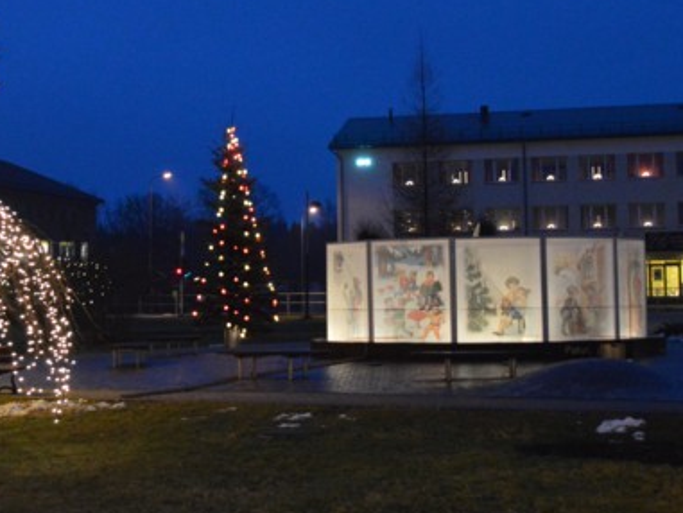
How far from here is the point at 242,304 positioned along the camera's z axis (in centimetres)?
3718

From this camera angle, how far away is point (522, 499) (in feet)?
33.7

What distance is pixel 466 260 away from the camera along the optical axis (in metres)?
26.4

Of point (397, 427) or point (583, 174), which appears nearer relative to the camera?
point (397, 427)

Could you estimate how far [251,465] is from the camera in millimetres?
12404

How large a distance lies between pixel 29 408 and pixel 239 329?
1908 centimetres

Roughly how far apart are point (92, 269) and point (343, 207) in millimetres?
35592

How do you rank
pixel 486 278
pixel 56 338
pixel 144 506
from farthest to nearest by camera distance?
pixel 486 278, pixel 56 338, pixel 144 506

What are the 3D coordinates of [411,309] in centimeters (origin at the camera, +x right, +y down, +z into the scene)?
(154, 117, 2685)

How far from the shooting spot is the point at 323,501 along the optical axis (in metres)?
10.3

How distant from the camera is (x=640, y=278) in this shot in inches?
1128

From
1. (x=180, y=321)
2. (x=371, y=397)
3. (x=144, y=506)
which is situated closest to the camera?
(x=144, y=506)

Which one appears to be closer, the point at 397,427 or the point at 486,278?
the point at 397,427

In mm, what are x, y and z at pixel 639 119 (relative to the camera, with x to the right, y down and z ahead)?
(17512, -8167, 72157)

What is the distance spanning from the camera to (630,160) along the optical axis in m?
70.4

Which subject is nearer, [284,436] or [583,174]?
[284,436]

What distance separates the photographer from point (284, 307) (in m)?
61.3

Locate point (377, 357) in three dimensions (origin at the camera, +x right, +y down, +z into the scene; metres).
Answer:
(0.78, 2.26, 27.00)

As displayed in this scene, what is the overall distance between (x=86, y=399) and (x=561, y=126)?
57237mm

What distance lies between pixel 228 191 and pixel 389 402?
68.0 ft

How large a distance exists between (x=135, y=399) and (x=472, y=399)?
5.34 m

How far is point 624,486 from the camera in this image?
10.8 metres

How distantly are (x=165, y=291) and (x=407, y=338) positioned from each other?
119 ft
